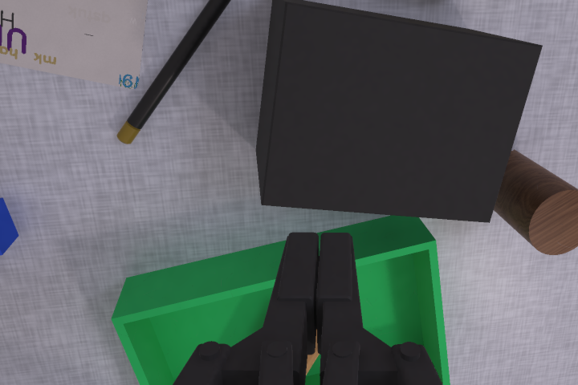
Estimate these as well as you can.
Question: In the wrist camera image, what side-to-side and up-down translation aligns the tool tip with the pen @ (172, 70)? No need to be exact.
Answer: Left: 8 cm, up: 3 cm.

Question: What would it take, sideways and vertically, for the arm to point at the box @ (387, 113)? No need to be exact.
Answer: Right: 3 cm, up: 2 cm.

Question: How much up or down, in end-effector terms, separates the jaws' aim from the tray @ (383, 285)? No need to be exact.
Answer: Down: 12 cm.

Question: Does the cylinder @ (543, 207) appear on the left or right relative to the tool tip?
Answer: Right.

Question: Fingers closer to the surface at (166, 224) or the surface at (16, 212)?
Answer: The surface at (166, 224).

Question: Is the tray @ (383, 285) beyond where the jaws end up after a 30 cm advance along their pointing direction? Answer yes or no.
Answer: No.

